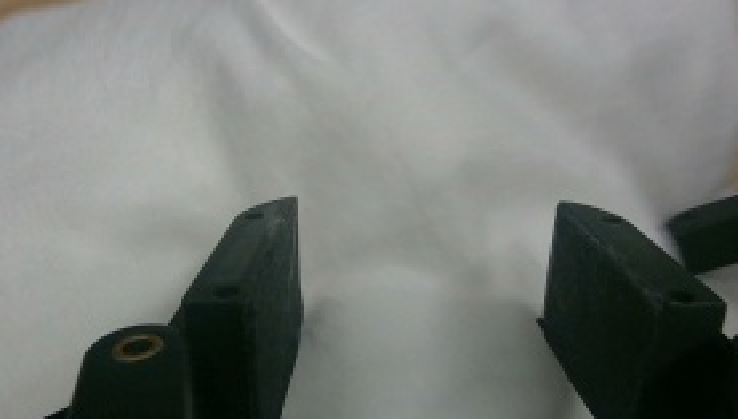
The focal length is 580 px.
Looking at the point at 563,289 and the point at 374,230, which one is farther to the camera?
the point at 374,230

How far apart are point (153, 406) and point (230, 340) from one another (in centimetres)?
1.7

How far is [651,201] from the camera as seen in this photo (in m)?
0.22

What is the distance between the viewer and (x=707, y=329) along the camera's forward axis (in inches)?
2.81

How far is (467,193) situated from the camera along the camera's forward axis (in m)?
0.21

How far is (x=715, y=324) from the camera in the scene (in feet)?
0.23

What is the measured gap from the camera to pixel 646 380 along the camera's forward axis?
0.245 feet

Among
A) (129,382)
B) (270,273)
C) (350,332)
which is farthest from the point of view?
(350,332)

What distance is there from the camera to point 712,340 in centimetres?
7.2

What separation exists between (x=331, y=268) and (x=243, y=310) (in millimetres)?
108

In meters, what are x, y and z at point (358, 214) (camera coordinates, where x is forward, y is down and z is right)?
(0.196, 0.002, -0.004)

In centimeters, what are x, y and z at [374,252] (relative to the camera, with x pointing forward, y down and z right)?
(19.0, 1.4, 0.2)

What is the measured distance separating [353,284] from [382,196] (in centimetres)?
3.6

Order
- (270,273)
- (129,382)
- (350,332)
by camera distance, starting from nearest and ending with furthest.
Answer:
(129,382) < (270,273) < (350,332)

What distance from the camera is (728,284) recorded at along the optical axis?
20.3 cm

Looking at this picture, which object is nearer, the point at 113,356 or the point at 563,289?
the point at 113,356

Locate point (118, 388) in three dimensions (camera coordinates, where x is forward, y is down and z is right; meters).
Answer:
(0.064, 0.020, -0.028)

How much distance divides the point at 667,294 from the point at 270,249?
5.8 cm

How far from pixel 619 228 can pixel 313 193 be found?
120 mm

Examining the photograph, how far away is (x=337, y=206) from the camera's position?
7.75 inches

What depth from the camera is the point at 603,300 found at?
0.284ft

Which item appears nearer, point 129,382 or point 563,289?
point 129,382

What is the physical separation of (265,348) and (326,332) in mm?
83
